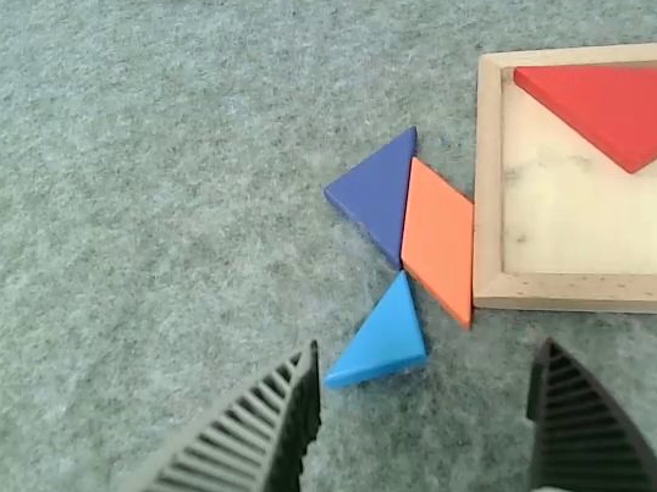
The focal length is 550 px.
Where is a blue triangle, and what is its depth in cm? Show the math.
Position in the image: (380, 338)
Edges: (361, 326), (415, 365)
Span in the image = √((415 - 361)² + (365 - 326)²) = 67 px
Real span ≈ 2.2 cm
Distance from the camera = focal length × real span / span in the image = 550 × 2.2 / 67 = 18.1 cm
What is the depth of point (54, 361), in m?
0.21
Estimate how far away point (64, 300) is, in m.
0.22
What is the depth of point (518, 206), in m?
0.21
